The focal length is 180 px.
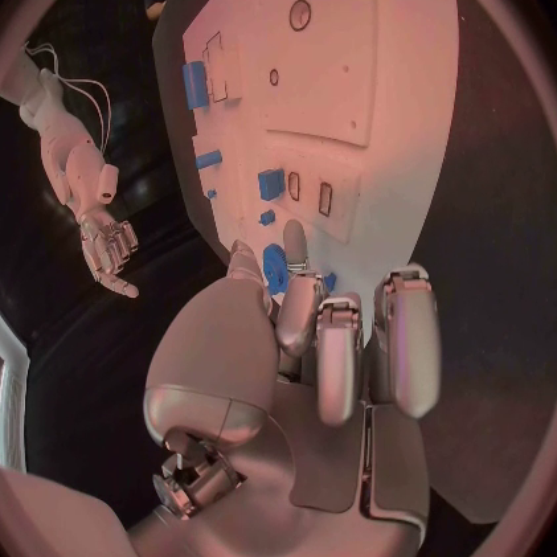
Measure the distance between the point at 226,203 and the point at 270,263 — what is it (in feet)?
0.426

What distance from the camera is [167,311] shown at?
0.661 metres

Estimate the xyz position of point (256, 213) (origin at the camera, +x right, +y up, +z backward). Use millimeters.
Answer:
(-32, 75, -252)

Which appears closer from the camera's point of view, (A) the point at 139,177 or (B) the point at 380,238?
(B) the point at 380,238

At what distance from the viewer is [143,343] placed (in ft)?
1.887

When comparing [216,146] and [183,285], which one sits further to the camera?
[183,285]

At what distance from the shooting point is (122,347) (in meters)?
0.557

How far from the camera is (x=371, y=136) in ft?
0.341

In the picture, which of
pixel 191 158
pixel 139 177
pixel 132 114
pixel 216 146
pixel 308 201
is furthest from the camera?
pixel 139 177

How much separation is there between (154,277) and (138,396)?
0.481 m

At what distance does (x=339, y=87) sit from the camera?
97 millimetres

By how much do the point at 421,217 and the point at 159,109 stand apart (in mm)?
1196

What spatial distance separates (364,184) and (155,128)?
115.5 centimetres

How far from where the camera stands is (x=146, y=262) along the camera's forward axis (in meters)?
0.840

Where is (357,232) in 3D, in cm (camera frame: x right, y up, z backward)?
(6.9, 3.2, -14.7)

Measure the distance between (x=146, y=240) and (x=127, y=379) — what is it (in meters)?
0.752

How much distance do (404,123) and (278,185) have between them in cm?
12.2

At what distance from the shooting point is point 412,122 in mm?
81

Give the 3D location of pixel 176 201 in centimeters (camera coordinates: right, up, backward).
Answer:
(-67.8, 41.3, -105.0)

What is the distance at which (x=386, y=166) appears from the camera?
10.6cm

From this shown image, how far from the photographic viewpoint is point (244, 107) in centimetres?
17.4

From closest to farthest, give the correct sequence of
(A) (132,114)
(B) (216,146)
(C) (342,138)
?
(C) (342,138) < (B) (216,146) < (A) (132,114)
